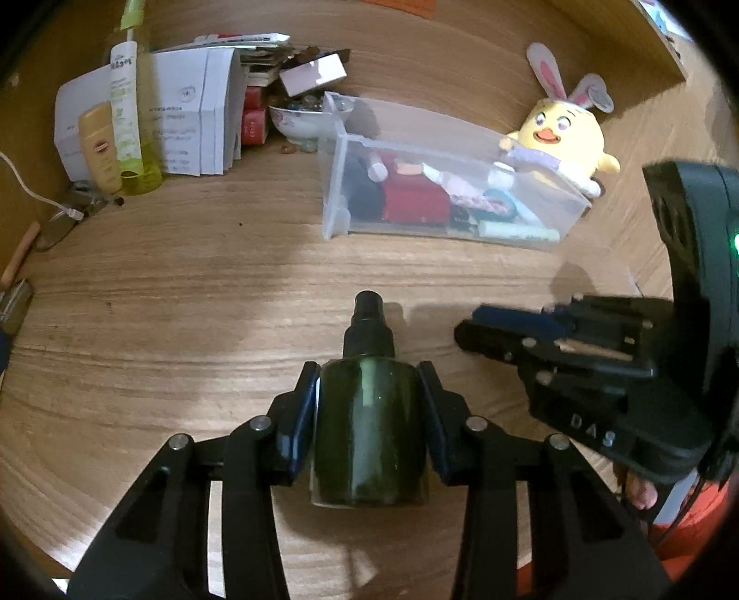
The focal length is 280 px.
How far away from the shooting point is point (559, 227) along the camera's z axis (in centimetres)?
24.0

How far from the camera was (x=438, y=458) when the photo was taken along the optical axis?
73mm

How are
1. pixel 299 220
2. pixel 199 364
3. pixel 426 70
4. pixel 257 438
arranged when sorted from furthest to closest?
pixel 426 70, pixel 299 220, pixel 199 364, pixel 257 438

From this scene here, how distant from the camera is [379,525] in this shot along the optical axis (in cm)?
9.1

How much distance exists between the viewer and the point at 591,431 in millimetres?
65

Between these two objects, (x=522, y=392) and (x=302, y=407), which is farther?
(x=522, y=392)

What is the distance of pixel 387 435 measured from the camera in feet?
0.27

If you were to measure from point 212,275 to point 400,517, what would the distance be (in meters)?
0.17

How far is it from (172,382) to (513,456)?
0.477 feet

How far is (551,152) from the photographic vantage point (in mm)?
307

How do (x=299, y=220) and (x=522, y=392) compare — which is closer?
(x=522, y=392)

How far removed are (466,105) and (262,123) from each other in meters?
0.32

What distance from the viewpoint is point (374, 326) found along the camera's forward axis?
11.8cm

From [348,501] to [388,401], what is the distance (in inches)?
1.40

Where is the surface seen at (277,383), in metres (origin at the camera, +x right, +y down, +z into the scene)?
(-0.043, 0.040, 0.126)

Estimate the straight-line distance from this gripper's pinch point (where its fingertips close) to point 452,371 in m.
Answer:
0.05

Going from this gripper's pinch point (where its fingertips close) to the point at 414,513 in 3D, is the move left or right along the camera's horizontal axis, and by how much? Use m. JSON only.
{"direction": "right", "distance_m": 0.021}

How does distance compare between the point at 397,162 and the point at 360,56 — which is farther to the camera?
the point at 360,56

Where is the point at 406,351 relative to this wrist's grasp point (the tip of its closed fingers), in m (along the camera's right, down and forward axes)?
(0.021, -0.006, 0.022)

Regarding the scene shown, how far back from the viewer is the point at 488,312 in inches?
6.27

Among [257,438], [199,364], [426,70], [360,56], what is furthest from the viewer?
[426,70]

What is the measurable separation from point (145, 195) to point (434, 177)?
0.27m

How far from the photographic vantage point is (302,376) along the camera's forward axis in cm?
10.3

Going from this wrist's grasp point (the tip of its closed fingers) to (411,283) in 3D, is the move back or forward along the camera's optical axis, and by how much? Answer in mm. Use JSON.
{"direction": "forward", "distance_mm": 58}

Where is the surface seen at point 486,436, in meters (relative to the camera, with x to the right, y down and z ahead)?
(0.034, 0.039, 0.069)

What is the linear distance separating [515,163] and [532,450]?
370mm

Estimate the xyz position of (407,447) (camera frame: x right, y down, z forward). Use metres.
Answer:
(0.012, 0.048, 0.082)
